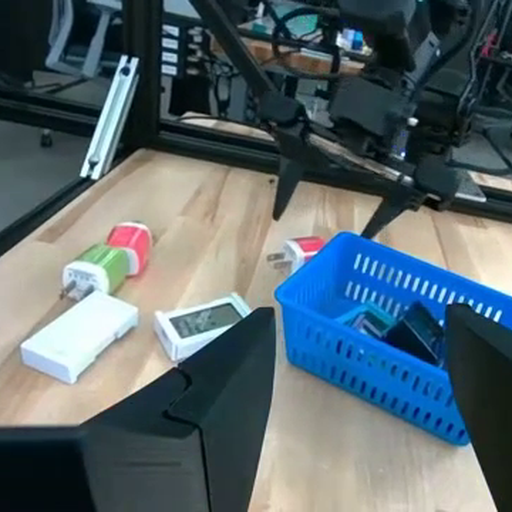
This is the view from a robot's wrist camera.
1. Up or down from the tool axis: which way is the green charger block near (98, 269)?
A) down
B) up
A)
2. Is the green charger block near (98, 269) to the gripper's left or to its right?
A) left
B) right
A)
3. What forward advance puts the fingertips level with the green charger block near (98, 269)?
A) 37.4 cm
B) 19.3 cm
B)
